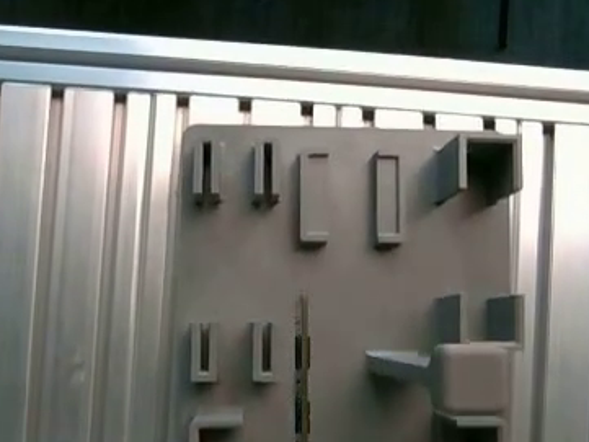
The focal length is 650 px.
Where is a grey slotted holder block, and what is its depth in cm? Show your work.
Pixel: (356, 235)
Edges: (174, 299), (485, 305)
Size in pixels = √((485 - 174)² + (305 - 299)²) = 311 px
Real size ≈ 19.4 cm
Distance = focal length × real size / size in pixels = 650 × 19.4 / 311 = 40.5 cm
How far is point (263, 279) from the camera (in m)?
0.401
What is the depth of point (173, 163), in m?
0.409
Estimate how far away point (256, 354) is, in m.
0.375
